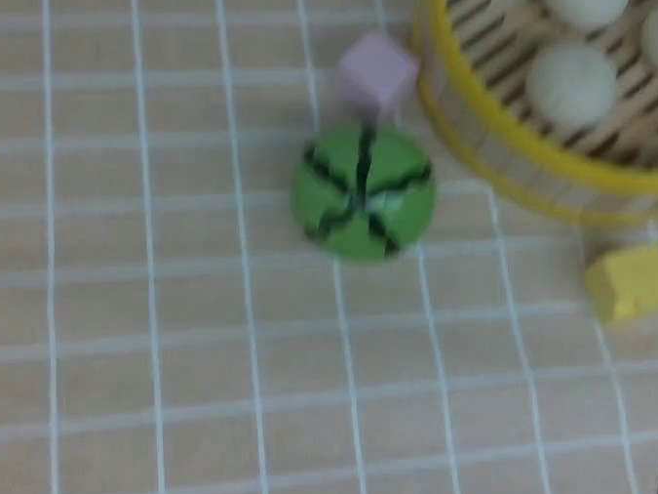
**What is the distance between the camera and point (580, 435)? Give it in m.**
About 0.474 meters.

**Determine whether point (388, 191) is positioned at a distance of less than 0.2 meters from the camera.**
Nope.

